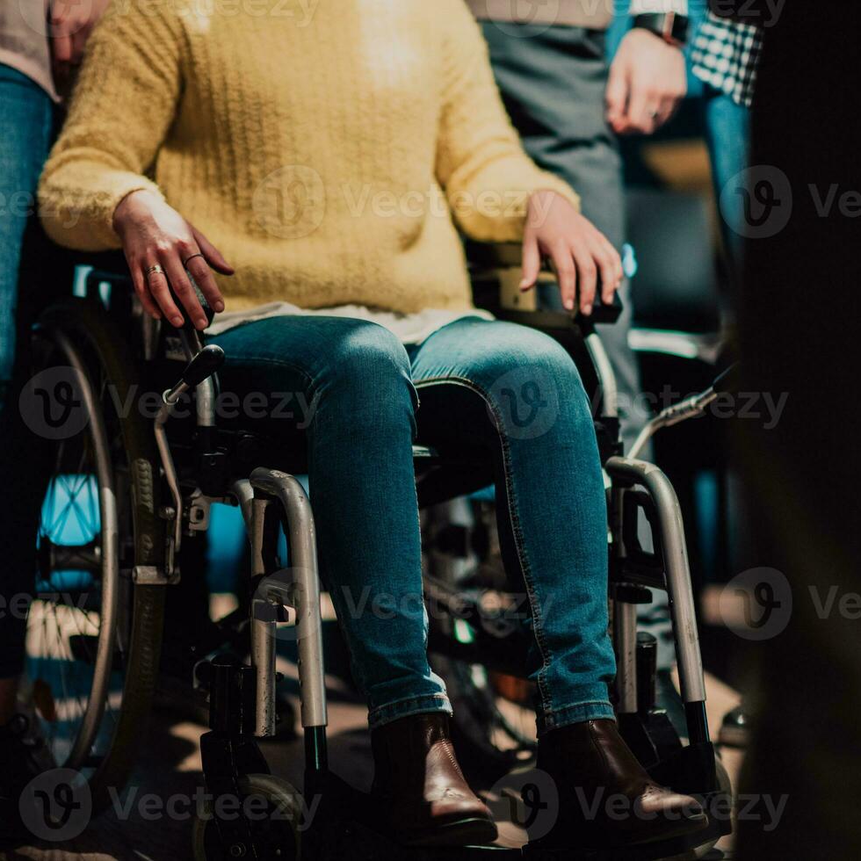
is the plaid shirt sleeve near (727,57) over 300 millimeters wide no
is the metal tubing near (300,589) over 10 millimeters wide yes
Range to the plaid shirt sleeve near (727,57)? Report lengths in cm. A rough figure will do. It's 285 centimeters away.
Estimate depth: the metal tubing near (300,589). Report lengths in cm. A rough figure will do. About 200 centimeters from the camera.
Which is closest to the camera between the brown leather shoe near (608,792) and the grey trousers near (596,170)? Pretty sure it's the brown leather shoe.
